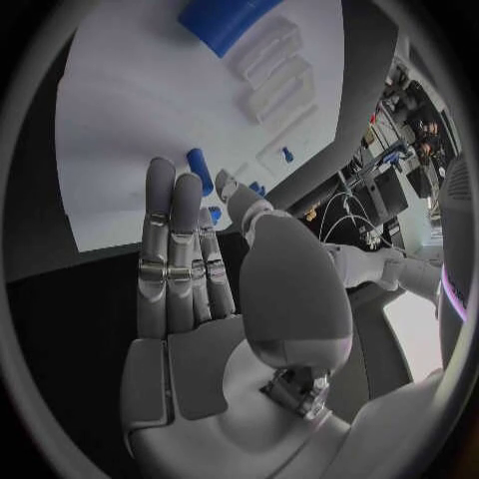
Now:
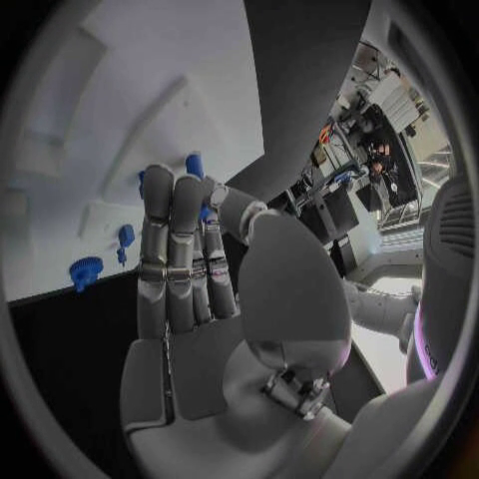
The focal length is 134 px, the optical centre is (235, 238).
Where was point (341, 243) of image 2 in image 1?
[391, 228]
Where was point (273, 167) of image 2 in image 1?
[336, 150]
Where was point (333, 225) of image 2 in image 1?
[384, 207]
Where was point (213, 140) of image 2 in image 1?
[313, 134]
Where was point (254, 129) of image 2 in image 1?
[331, 127]
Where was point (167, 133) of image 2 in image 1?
[299, 129]
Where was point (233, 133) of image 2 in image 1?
[321, 130]
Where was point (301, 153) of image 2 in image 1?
[355, 138]
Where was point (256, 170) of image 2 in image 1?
[326, 152]
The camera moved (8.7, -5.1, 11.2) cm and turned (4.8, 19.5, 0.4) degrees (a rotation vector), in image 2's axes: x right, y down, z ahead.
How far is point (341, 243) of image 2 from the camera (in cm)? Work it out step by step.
In image 1: (391, 228)
Lens distortion: too large to triangulate
Depth ≈ 250.9 cm
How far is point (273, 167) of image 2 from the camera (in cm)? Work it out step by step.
In image 1: (336, 150)
Lens distortion: too large to triangulate
Depth ≈ 27.5 cm
